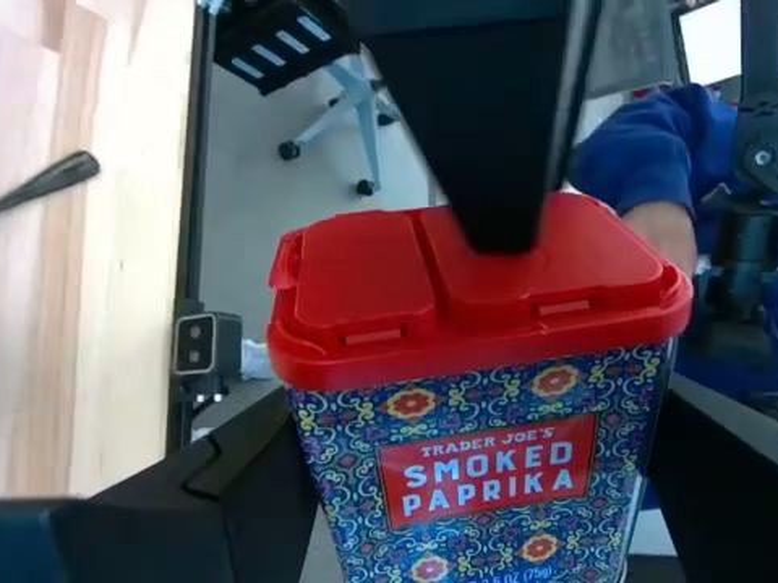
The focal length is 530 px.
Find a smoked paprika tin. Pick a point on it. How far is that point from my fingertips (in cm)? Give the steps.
Where the fingertips would meet: pixel (479, 388), depth ≈ 11.0 cm
Smoked paprika tin: pixel (470, 365), depth ≈ 7.2 cm
Ahead = object depth - fingertip depth = 7.2 - 11.0 = -3.8 cm
Right of the fingertips ≈ -0.5 cm
Down from the fingertips ≈ -1.0 cm
Total distance = √(ahead² + right² + down²) = √((-3.8)² + (-0.5)² + (-1.0)²) = 4.0 cm
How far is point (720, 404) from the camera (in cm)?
8.5
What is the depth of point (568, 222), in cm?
8.9
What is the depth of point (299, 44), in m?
0.668
